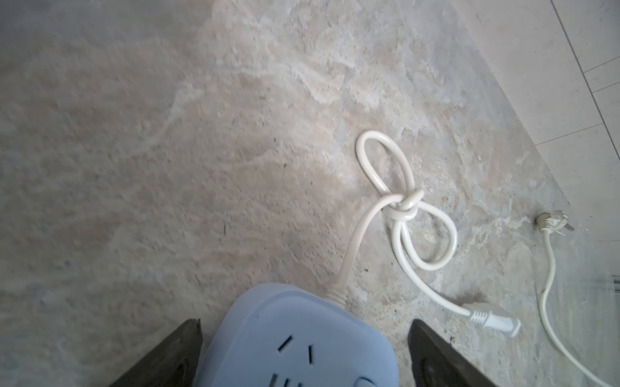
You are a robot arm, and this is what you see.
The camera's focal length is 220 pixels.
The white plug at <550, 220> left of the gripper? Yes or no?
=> no
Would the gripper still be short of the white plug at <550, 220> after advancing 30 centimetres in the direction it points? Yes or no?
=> no
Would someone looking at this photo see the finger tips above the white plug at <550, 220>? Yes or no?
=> no
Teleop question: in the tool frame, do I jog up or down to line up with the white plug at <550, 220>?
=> down
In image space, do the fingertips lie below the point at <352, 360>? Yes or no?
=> no
